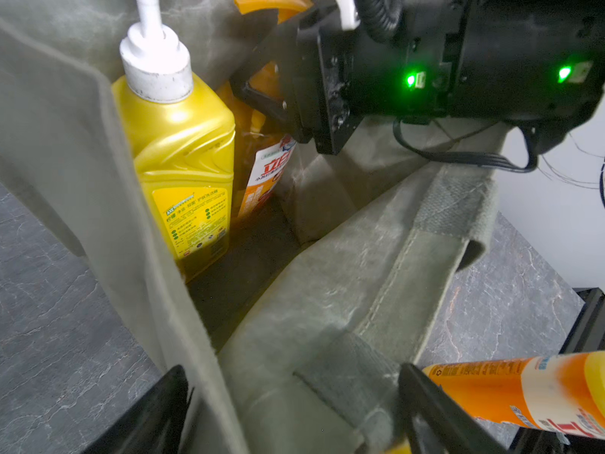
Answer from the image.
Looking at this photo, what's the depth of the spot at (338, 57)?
14.0 cm.
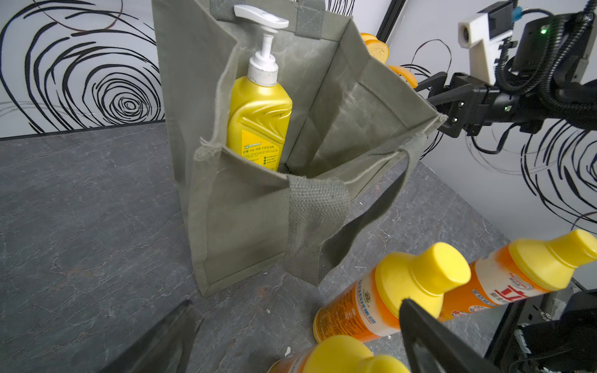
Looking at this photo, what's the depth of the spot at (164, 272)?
30.6 cm.
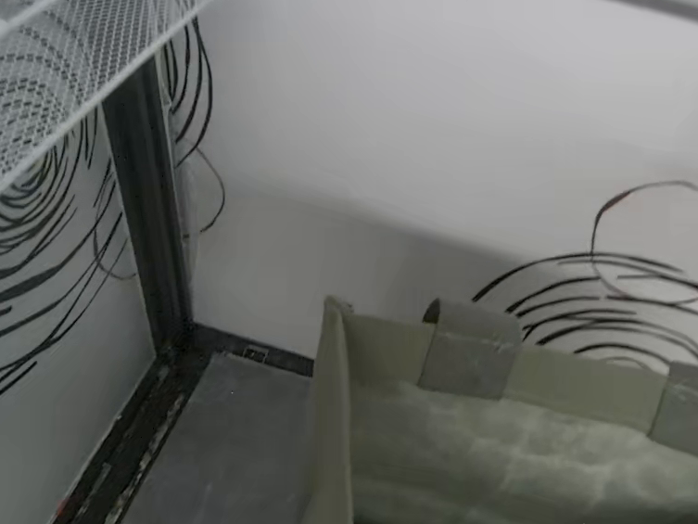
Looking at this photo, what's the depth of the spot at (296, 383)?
60.1 cm.
